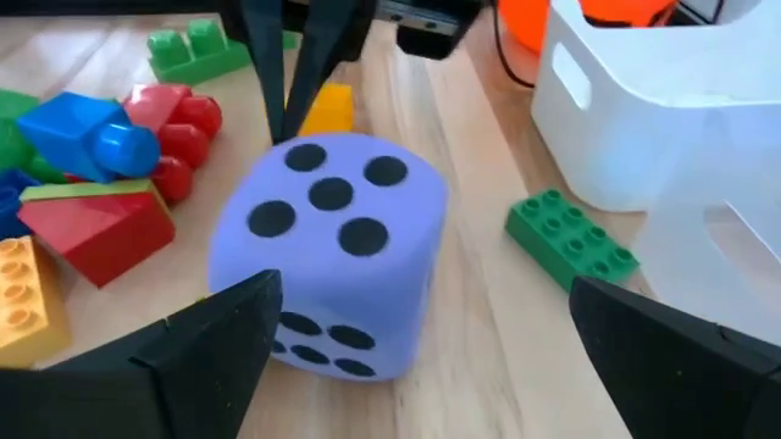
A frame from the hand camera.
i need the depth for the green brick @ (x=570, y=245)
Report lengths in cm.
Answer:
It's 20.6cm away.
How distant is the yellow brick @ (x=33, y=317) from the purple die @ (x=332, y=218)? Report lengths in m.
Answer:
Around 0.151m.
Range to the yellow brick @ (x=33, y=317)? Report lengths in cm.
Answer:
17.5cm or so.
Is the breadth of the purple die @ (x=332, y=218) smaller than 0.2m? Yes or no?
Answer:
yes
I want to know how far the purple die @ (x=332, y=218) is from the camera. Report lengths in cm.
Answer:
Estimated at 13.4cm.
